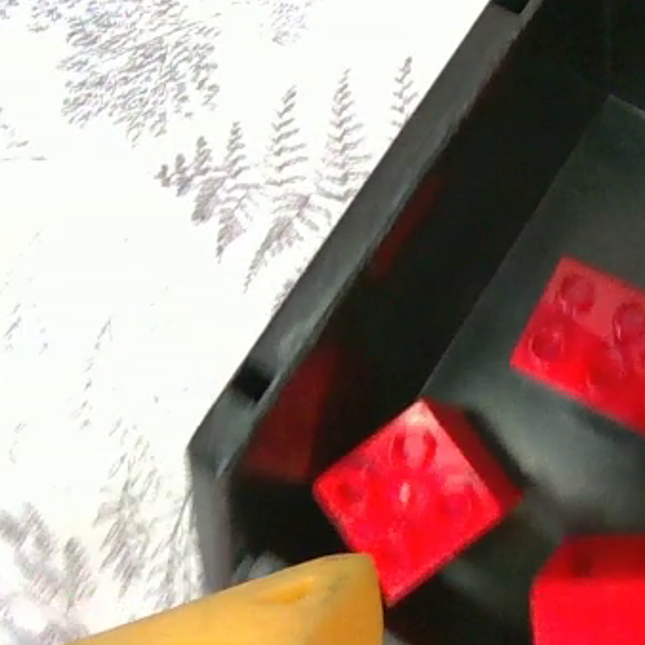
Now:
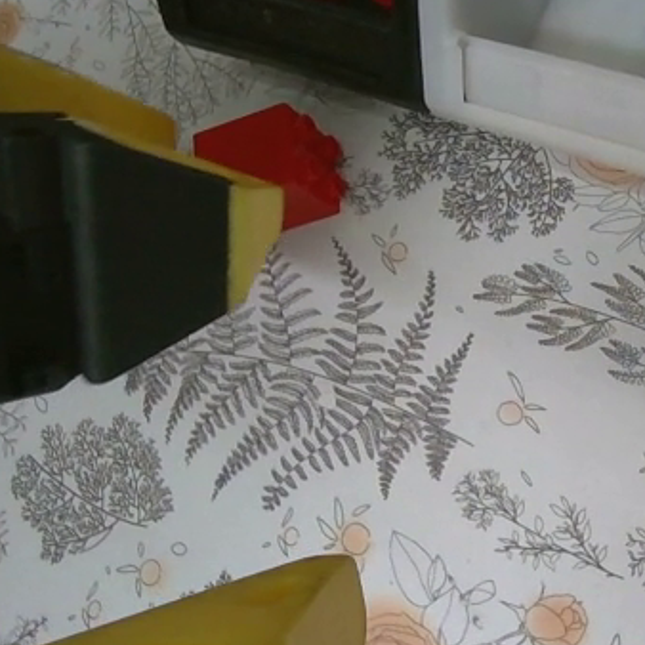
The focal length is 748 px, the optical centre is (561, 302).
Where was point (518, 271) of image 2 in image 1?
out of view
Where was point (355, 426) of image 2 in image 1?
out of view
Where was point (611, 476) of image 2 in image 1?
out of view
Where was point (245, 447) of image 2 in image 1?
out of view
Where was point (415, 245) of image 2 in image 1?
out of view
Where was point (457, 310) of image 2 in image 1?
out of view
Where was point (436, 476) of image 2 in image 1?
out of view
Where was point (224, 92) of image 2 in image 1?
hidden
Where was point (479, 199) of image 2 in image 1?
out of view
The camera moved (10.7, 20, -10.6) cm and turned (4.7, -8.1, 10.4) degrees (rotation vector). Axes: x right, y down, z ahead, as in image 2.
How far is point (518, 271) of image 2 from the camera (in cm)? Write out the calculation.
In image 1: out of view, so can't triangulate
Estimated depth ≈ 25.6 cm
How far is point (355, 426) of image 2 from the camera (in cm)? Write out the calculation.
In image 1: out of view, so can't triangulate
Estimated depth ≈ 25.7 cm
